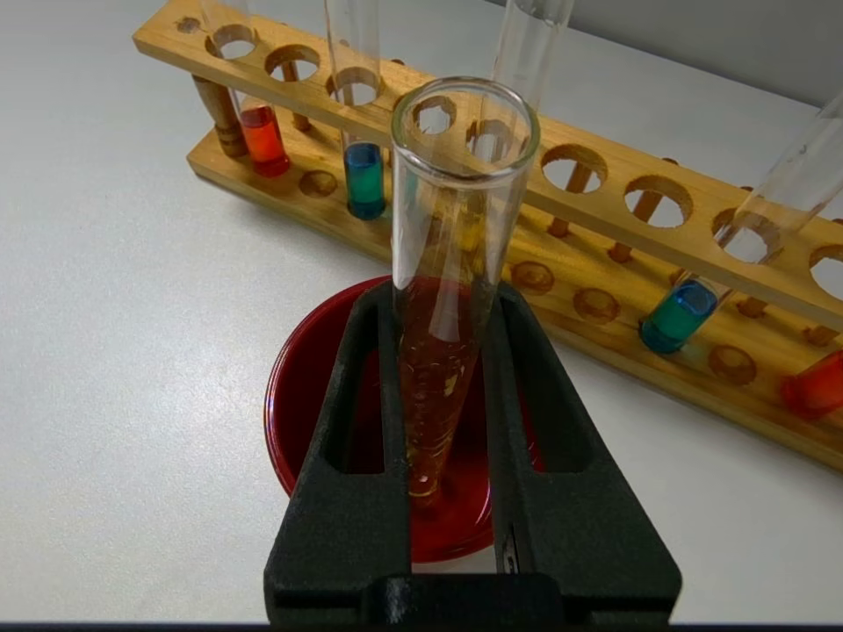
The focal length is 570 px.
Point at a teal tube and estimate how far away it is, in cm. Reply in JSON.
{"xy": [676, 316], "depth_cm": 22.4}
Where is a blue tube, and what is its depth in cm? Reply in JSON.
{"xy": [363, 180], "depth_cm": 25.9}
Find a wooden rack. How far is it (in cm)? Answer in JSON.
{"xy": [615, 290], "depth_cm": 25.8}
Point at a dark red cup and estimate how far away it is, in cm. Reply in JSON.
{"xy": [299, 386], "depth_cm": 16.9}
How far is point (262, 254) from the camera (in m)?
0.289
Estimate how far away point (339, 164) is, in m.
0.299
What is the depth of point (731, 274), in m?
0.178
